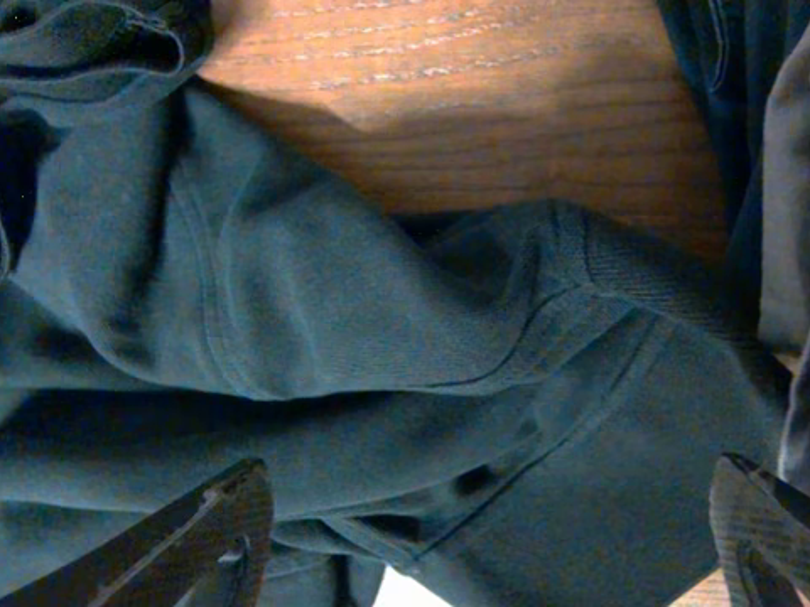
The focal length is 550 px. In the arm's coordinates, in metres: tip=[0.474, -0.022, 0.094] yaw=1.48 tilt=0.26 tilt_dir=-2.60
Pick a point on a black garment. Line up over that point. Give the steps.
Black garment: at (490, 380)
Spot straight below the gripper: (528, 356)
Gap right in the image ~ -0.011 m
Gap up in the image ~ -0.008 m
Image right, in the arm's axes = (cos(yaw), sin(yaw)) = (cos(1.48), sin(1.48)) = (0.091, 0.996)
Image up, in the arm's axes = (-sin(yaw), cos(yaw)) = (-0.996, 0.091)
Move = gap right * image right + gap up * image up = -0.011 * (0.091, 0.996) + (-0.008) * (-0.996, 0.091) = (0.007, -0.012) m
New position = tip + move = (0.474, -0.022) + (0.007, -0.012) = (0.481, -0.034) m
Length of the move = sqrt(0.007**2 + (-0.012)**2) = 0.014 m
Lined up already (within 0.02 m)? 0.014 < 0.02, so yes
